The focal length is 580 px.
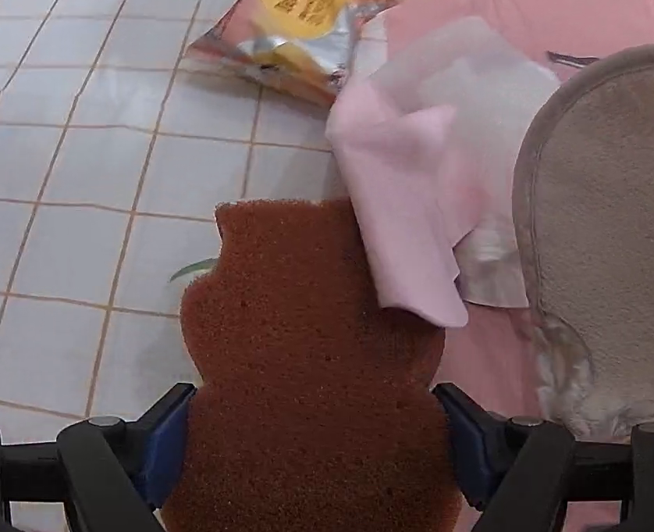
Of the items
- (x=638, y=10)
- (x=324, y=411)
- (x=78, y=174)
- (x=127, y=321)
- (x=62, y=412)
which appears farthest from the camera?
(x=638, y=10)

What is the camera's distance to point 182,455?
12.9 cm

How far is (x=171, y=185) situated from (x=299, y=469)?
0.572 feet

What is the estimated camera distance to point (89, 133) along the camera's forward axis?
27.6 cm

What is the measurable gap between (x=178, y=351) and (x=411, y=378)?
11.9 centimetres

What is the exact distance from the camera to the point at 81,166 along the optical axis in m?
0.266

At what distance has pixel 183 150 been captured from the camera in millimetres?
278

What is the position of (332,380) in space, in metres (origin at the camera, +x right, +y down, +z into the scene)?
(0.001, 0.028, 0.143)

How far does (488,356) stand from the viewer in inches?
9.68

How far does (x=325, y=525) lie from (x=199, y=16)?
30.8cm

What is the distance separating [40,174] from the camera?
0.856ft

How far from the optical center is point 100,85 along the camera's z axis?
0.294 metres

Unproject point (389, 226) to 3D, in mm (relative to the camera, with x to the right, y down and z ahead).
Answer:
(17, -11, 157)

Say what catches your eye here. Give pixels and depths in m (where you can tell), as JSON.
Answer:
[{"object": "brown bear-shaped sponge", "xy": [310, 329], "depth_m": 0.150}, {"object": "pink cloth", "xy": [396, 204]}, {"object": "snack packet", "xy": [295, 24], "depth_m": 0.281}, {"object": "sheet", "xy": [5, 126], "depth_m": 0.273}]

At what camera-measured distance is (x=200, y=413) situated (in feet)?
0.454

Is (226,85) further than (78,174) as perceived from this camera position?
Yes

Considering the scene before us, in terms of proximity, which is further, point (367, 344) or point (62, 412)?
point (62, 412)

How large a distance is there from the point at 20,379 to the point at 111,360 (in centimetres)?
4.1
